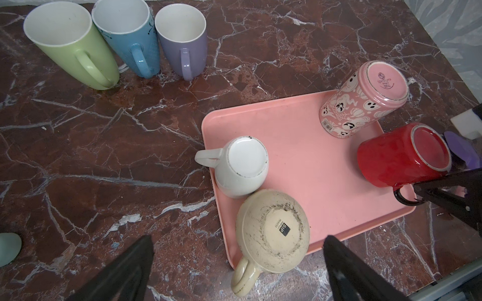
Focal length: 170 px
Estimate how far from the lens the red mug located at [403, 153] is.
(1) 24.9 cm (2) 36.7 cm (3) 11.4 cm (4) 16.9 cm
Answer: (1)
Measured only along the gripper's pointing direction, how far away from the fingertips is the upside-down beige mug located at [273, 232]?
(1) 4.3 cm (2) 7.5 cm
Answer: (2)
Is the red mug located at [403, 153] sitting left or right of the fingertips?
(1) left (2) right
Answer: (2)
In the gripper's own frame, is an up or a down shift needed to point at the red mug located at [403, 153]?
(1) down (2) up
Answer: (1)
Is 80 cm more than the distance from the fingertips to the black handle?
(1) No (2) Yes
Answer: (2)
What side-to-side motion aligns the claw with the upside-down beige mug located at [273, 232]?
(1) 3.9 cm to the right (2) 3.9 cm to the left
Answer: (1)
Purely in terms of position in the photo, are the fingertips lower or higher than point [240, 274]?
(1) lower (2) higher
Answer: (2)
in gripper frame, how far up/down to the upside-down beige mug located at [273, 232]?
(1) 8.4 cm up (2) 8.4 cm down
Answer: (2)
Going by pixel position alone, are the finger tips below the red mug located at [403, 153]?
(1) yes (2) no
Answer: (1)
